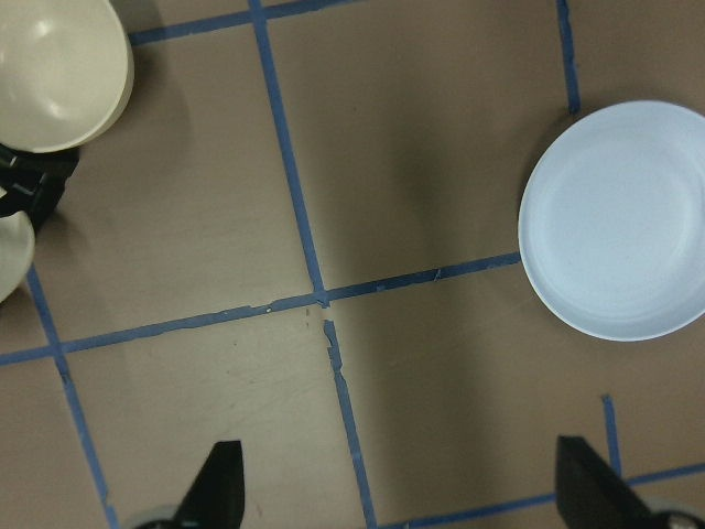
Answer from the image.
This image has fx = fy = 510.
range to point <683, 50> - 424 mm
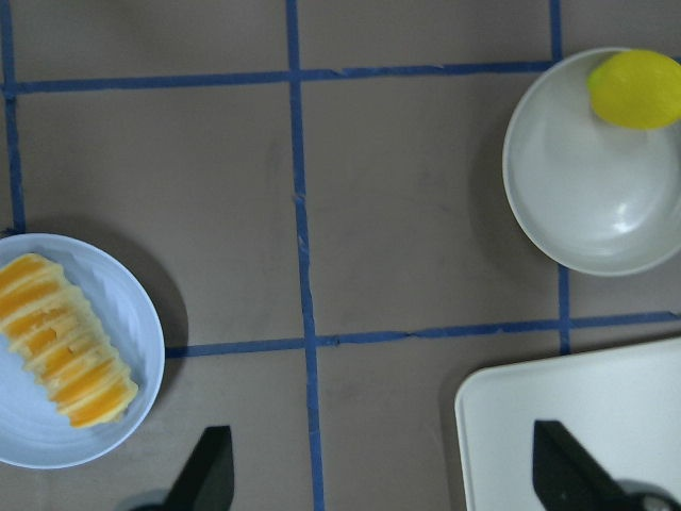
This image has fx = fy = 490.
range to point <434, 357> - 459 mm
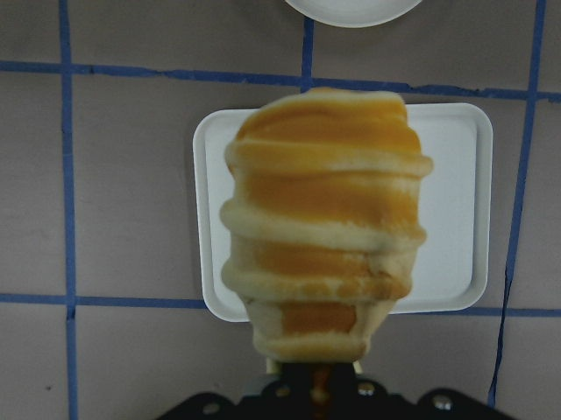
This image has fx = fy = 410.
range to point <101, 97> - 407 mm
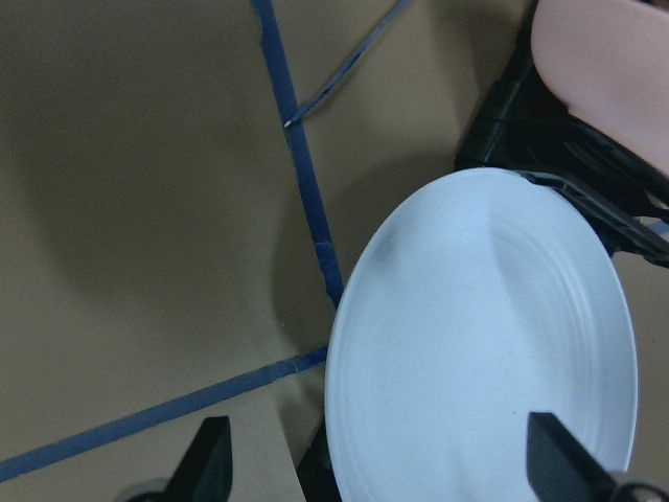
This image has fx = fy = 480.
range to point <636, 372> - 261 mm
